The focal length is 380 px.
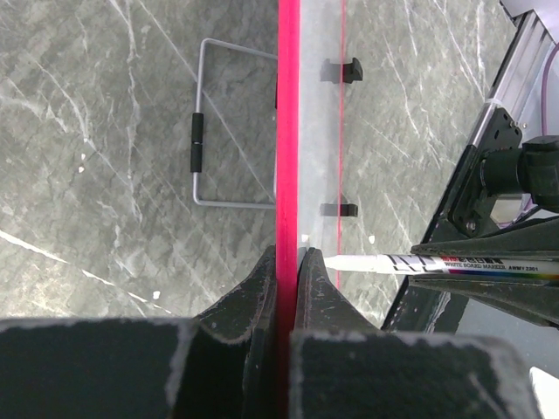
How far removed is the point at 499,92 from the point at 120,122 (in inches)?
20.67

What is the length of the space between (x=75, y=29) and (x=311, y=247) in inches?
11.35

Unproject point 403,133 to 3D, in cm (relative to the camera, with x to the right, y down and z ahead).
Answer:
(15.7, -9.6, 46.3)

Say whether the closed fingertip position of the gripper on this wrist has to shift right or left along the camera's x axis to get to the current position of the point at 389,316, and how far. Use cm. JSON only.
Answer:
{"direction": "right", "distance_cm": 13.2}

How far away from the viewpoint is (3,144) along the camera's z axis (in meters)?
0.294

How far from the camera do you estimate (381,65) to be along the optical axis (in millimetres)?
446

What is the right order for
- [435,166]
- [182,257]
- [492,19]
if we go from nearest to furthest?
[182,257]
[435,166]
[492,19]

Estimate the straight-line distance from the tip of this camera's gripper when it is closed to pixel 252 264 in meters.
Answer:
0.235

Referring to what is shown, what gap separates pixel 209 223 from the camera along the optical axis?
0.360m

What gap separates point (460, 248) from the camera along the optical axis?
17.5cm

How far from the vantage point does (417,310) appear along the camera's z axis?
0.475 m

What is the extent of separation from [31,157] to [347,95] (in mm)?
306

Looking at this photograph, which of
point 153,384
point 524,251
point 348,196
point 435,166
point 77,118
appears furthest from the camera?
point 435,166

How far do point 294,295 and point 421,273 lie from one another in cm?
11.2

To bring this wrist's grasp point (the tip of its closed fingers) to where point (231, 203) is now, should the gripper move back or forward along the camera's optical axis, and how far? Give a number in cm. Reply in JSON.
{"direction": "forward", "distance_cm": 21.7}

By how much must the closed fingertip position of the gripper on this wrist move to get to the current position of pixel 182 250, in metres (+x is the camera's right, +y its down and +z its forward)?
(-0.093, 0.019, 0.201)

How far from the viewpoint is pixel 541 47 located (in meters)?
0.592

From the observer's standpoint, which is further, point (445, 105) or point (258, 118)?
point (445, 105)

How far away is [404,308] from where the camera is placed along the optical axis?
1.529 feet

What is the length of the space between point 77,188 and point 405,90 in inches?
14.86

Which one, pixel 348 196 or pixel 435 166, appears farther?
pixel 435 166

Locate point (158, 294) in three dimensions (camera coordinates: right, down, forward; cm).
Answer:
(-10.6, 7.5, 34.2)

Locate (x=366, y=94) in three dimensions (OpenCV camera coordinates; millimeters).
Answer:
(103, -135, 437)

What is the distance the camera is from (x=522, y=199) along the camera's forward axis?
553 millimetres

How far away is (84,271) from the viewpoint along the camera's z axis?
1.041 feet

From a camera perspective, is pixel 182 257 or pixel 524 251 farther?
pixel 182 257

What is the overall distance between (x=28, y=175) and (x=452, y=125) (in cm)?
48.2
